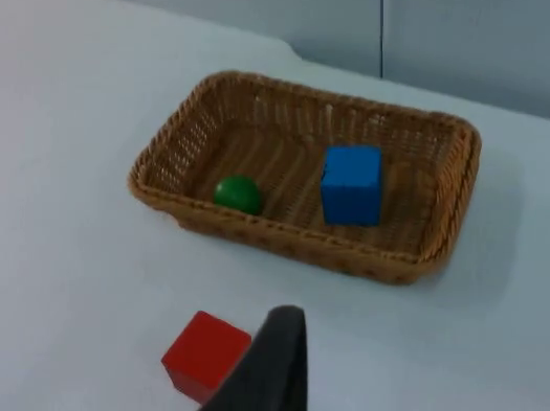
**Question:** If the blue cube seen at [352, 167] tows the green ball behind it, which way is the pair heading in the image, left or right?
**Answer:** right

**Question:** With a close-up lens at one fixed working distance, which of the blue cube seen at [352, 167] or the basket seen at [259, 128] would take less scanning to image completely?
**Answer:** the blue cube

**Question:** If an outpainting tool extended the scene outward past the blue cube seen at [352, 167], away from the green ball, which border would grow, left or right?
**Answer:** right

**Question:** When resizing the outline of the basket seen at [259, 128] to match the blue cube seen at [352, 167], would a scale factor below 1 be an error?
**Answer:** no

